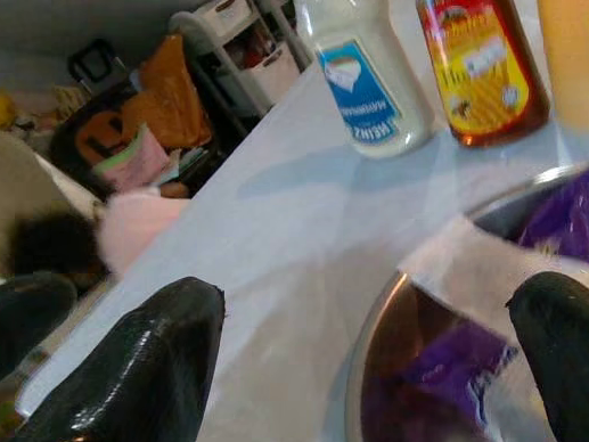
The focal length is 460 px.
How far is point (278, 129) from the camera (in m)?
0.482
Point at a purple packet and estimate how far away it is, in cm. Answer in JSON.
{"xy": [460, 363], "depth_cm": 14.2}
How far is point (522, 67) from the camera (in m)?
0.226
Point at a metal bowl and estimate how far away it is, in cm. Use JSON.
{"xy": [405, 319], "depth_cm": 17.6}
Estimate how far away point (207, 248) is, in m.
0.368
